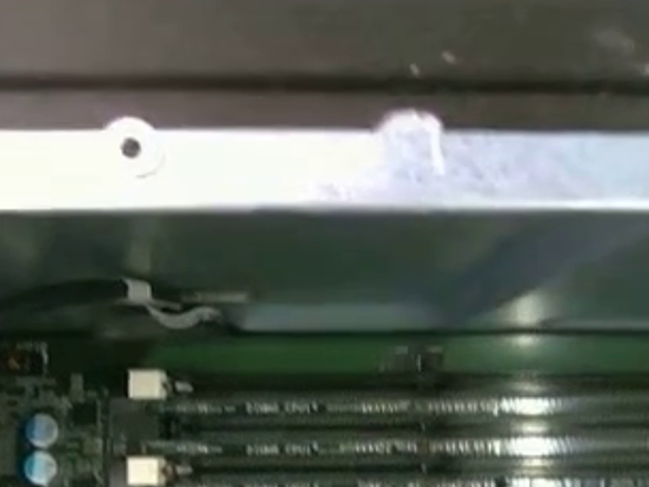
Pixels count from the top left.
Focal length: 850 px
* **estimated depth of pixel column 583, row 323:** 9 inches
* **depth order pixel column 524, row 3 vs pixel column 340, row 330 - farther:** pixel column 340, row 330
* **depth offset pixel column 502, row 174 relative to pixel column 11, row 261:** -3 inches
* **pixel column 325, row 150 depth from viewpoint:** 3 inches
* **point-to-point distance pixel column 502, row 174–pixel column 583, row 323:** 6 inches
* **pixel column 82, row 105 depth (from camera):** 3 inches
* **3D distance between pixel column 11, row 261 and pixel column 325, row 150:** 3 inches
